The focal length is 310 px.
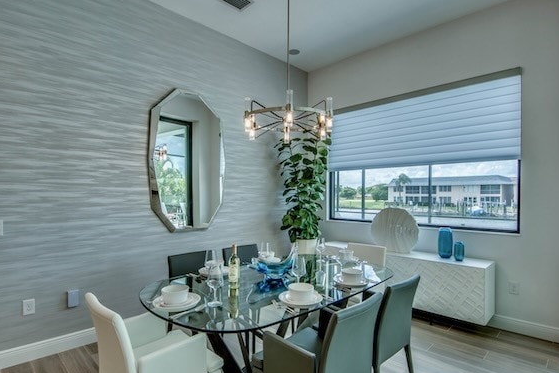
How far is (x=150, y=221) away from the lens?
324 centimetres

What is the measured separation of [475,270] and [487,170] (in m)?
1.12

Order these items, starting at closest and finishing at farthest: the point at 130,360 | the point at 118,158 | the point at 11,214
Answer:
the point at 130,360
the point at 11,214
the point at 118,158

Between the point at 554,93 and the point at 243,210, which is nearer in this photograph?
the point at 554,93

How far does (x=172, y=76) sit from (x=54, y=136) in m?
1.32

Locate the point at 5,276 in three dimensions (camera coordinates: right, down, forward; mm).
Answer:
(-2156, 712, 2447)

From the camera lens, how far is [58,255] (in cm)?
267

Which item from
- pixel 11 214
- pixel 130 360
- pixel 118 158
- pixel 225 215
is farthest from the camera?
pixel 225 215

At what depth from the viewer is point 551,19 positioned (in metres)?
2.94

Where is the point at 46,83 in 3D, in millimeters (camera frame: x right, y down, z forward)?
(-1950, -858, 2653)

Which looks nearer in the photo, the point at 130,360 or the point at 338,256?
the point at 130,360

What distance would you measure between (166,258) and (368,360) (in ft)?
7.86

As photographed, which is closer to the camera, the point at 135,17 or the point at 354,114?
the point at 135,17

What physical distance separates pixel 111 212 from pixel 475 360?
349 cm

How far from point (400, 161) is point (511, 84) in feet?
4.42

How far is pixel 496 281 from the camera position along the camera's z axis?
3.19m

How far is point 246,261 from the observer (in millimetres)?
3138

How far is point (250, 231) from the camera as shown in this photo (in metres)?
4.16

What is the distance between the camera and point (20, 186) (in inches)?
99.3

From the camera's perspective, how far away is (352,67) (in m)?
4.46

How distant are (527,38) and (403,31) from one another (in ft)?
4.08

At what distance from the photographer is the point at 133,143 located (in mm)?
3135

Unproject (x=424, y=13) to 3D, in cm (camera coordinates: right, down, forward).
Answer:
(156, -186, 339)
